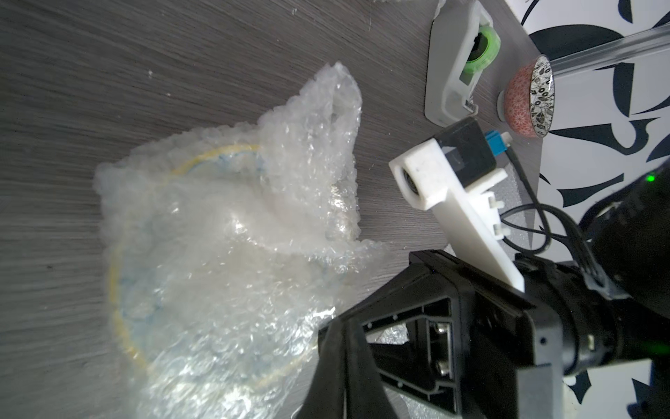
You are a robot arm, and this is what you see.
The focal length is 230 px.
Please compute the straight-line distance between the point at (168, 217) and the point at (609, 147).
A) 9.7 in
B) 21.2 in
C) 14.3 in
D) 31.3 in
D)
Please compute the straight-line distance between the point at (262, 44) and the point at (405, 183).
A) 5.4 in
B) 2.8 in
A)
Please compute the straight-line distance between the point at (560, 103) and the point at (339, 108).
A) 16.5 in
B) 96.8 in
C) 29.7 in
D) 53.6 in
C)
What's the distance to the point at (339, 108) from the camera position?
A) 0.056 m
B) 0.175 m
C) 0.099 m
C)
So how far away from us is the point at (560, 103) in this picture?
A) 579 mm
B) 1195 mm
A)
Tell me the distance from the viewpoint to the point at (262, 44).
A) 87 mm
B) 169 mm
B)
